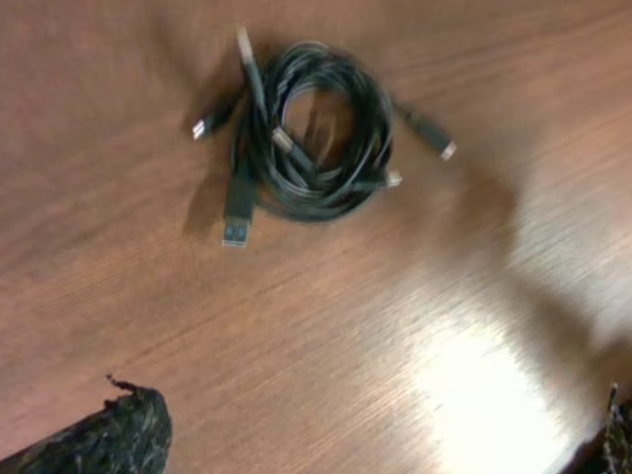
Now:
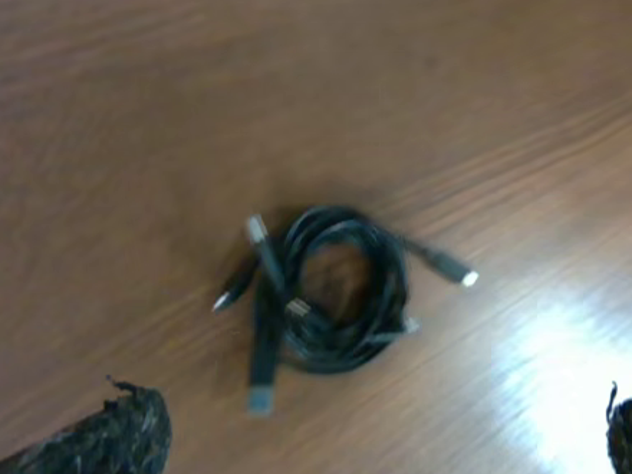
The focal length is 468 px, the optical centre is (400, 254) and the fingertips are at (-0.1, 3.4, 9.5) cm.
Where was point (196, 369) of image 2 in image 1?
[170, 196]
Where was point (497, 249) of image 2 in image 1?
[478, 126]
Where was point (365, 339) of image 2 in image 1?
[347, 186]
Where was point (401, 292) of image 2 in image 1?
[384, 147]
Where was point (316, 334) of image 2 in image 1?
[299, 172]
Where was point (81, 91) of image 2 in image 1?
out of view
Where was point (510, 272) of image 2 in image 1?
[489, 150]
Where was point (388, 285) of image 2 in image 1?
[372, 136]
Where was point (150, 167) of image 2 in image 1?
out of view
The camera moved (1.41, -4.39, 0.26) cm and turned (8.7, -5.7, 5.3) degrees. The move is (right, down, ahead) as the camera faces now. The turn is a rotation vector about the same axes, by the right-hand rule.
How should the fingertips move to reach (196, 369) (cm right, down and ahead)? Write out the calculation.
Match in image 1: (170, 196)
Lens distortion: small
With the camera's turn undone = (170, 196) rotated by (-8.7, 5.7, -5.3) degrees = (225, 287)
Disparity in y = 287 − 369 = -82 px
Pixels from centre = 287 − 254 = 33 px
Depth = (focal length × move down − pixels from centre × move ahead) / disparity = (468 × (-4.39) − 33 × 0.26) / (-82) = (-2054.52 − 8.58) / (-82) = -2063.1 / (-82) = 25.2 cm
Right of the camera = (x − centre x) × depth / focal length = (196 − 400) × 25.2 / 468 = -11.0 cm
Down from the camera = (y − centre y) × depth / focal length = (369 − 254) × 25.2 / 468 = 6.2 cm
From the fingertips = (right, down, depth) − fingertips = (-11.0, 6.2, 25.2) − (-0.1, 3.4, 9.5) = (-10.9, 2.8, 15.7) cm
Between the fingers? no
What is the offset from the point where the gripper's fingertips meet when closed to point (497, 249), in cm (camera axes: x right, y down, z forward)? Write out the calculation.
Match in image 1: (478, 126)
Lens distortion: small
With the camera's turn undone = (478, 126) rotated by (-8.7, 5.7, -5.3) degrees = (515, 189)
Disparity in y = 189 − 249 = -60 px
Pixels from centre = 189 − 254 = -65 px
Depth = (focal length × move down − pixels from centre × move ahead) / disparity = (468 × (-4.39) − (-65) × 0.26) / (-60) = (-2054.52 − (-16.9)) / (-60) = -2037.62 / (-60) = 34.0 cm
Right of the camera = (x − centre x) × depth / focal length = (497 − 400) × 34.0 / 468 = 7.0 cm
Down from the camera = (y − centre y) × depth / focal length = (249 − 254) × 34.0 / 468 = -0.4 cm
From the fingertips = (right, down, depth) − fingertips = (7.0, -0.4, 34.0) − (-0.1, 3.4, 9.5) = (7.1, -3.8, 24.5) cm
Between the fingers? no
